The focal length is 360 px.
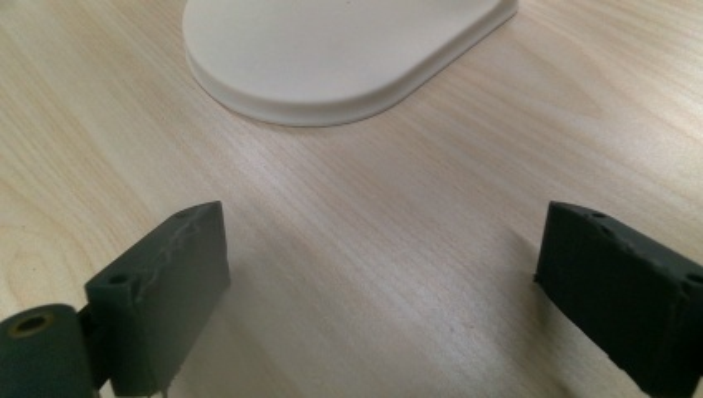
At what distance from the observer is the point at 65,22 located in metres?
0.162

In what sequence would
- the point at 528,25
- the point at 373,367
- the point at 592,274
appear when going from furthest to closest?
the point at 528,25 → the point at 373,367 → the point at 592,274

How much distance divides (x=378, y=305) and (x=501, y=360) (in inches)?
1.44

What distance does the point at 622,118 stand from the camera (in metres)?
0.139

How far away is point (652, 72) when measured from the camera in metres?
0.152

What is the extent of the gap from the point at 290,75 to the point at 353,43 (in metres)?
0.029

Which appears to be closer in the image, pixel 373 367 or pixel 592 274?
pixel 592 274

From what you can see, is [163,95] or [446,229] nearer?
[446,229]

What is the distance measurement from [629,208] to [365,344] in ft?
0.328

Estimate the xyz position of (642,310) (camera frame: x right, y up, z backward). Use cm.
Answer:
(5.2, -2.0, -6.3)

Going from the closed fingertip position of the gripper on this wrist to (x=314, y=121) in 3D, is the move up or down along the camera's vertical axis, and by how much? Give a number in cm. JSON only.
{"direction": "up", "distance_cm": 3.5}

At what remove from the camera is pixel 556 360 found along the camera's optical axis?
9.9 centimetres

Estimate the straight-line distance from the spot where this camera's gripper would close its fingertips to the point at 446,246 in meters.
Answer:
0.023

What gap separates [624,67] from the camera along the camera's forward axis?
15.3 centimetres

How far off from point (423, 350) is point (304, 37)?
0.403 ft

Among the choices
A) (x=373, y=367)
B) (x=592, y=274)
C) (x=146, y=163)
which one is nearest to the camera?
(x=592, y=274)

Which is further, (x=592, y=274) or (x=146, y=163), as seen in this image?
(x=146, y=163)

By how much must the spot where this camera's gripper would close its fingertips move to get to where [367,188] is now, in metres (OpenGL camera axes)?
(-0.003, 0.010, -0.012)

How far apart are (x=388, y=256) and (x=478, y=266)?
0.028m

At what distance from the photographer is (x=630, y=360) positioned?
67 mm

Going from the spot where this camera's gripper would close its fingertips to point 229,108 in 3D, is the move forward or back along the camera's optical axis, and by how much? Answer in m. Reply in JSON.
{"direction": "forward", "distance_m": 0.026}

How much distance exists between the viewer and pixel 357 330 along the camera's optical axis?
10.2 centimetres

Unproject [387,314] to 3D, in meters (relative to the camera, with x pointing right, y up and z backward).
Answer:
(0.011, -0.034, -0.104)

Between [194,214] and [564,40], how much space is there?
0.558 feet

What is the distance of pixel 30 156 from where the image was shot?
0.421 feet

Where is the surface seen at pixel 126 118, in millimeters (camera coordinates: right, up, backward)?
(-85, 30, -136)

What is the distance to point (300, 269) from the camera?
11.0cm
